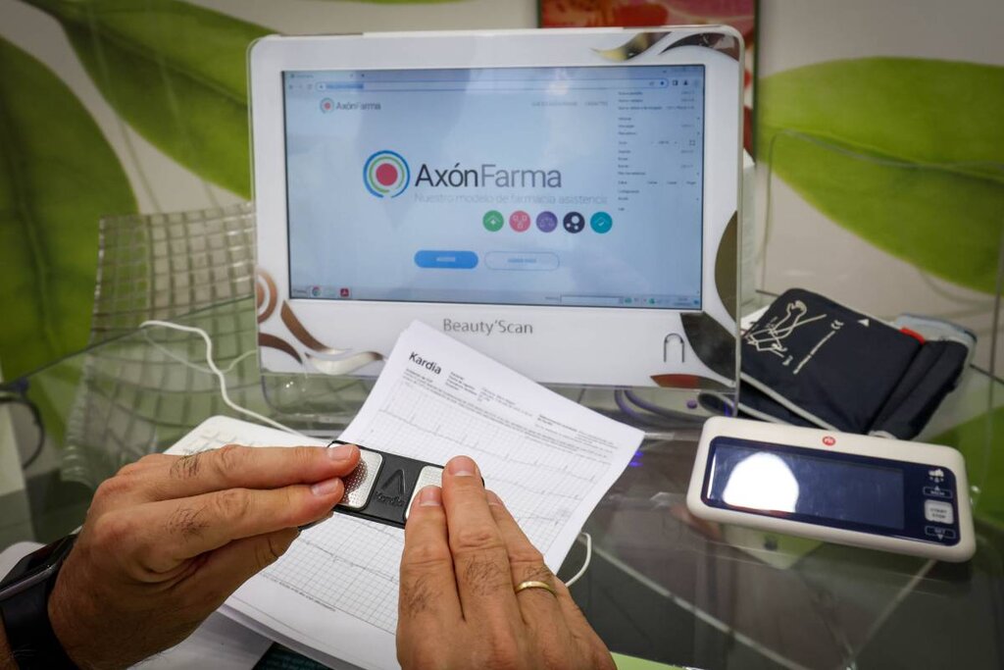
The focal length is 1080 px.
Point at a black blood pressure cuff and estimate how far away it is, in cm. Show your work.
Location: (843, 370)
Opposite edges: (743, 353), (954, 386)
Size in pixels = √((954 − 743)² + (386 − 353)²) = 214 px
Actual size ≈ 17.0 cm
Depth = focal length × actual size / size in pixels = 1080 × 17.0 / 214 = 85.8 cm
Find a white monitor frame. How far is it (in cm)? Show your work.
Location: (554, 328)
Opposite edges: (257, 219), (735, 215)
Size in pixels = √((735 − 257)² + (219 − 215)²) = 478 px
Actual size ≈ 36.9 cm
Depth = focal length × actual size / size in pixels = 1080 × 36.9 / 478 = 83.4 cm
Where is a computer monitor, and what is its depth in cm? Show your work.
Location: (499, 199)
Opposite edges: (258, 191), (736, 207)
Size in pixels = √((736 − 258)² + (207 − 191)²) = 478 px
Actual size ≈ 36.6 cm
Depth = focal length × actual size / size in pixels = 1080 × 36.6 / 478 = 82.7 cm
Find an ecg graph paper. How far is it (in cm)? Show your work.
Location: (437, 437)
Opposite edges: (276, 582), (594, 440)
Size in pixels = √((594 − 276)² + (582 − 440)²) = 348 px
Actual size ≈ 24.7 cm
Depth = focal length × actual size / size in pixels = 1080 × 24.7 / 348 = 76.7 cm
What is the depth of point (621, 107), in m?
0.797
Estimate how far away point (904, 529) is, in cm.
70.6
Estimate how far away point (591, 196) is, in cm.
81.1
